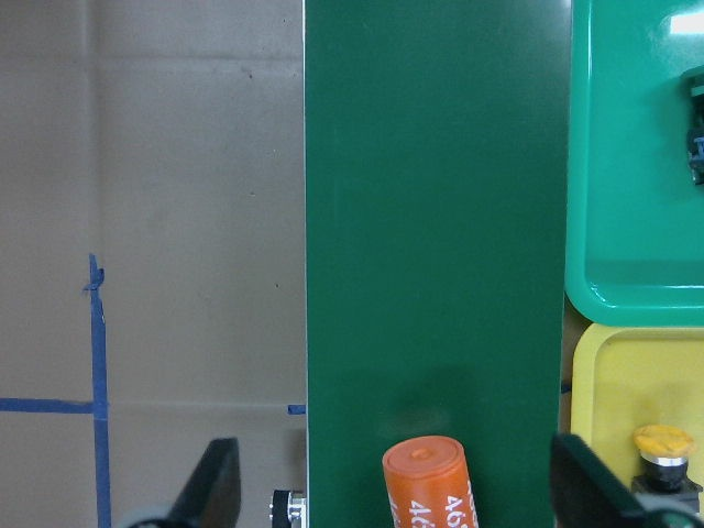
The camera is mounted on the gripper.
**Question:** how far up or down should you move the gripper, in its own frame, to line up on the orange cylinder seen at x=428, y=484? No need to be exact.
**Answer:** Move the gripper 6 centimetres down.

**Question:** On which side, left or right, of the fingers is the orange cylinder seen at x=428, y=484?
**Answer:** I'd say right.

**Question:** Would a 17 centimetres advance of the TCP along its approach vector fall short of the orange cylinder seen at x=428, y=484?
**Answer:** No

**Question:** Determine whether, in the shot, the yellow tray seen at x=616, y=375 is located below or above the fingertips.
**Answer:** In the shot, the yellow tray seen at x=616, y=375 is above the fingertips.

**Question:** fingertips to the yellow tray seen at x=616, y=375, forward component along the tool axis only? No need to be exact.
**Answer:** Close to 20 centimetres.

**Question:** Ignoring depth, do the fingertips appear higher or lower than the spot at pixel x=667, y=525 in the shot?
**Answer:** The fingertips are higher in the shot.

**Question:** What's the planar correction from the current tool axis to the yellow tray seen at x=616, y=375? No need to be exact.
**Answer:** It's 18 centimetres right and 4 centimetres down in the gripper's frame.

